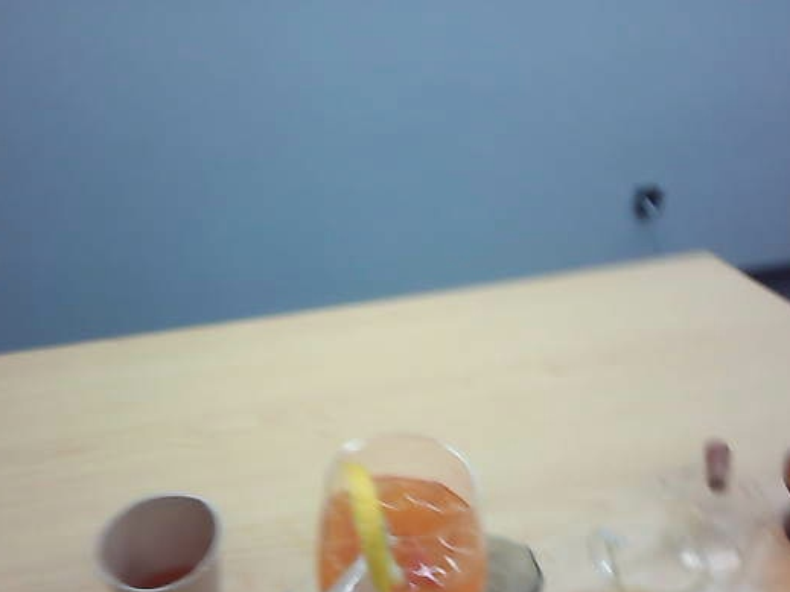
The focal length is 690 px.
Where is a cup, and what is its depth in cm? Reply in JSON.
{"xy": [157, 556], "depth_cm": 45.2}
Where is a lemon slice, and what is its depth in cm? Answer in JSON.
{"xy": [367, 510], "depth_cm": 25.3}
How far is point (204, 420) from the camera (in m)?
0.649
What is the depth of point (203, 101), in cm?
159.7
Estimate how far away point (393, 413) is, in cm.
65.7
